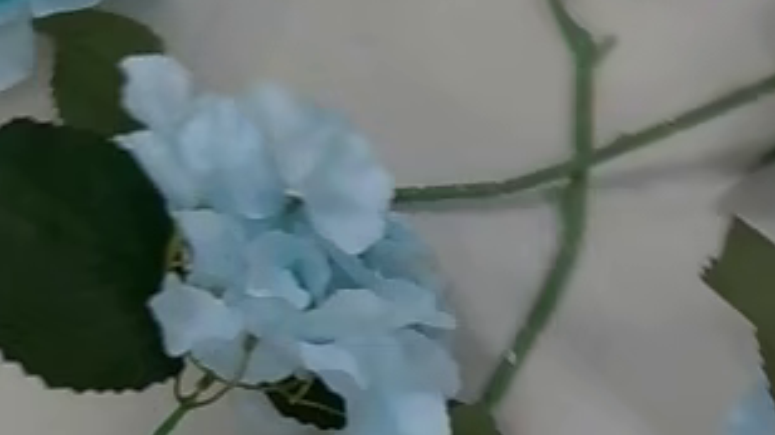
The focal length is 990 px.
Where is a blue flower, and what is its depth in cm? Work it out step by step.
Pixel: (285, 235)
Endpoints: (161, 329), (417, 237)
Apparent span = √((417 - 161)² + (329 - 237)²) = 272 px
Actual span ≈ 8.9 cm
Depth = focal length × actual span / apparent span = 990 × 8.9 / 272 = 32.4 cm
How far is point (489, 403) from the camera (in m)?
0.361
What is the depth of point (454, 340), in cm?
37.0
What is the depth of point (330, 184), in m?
0.300
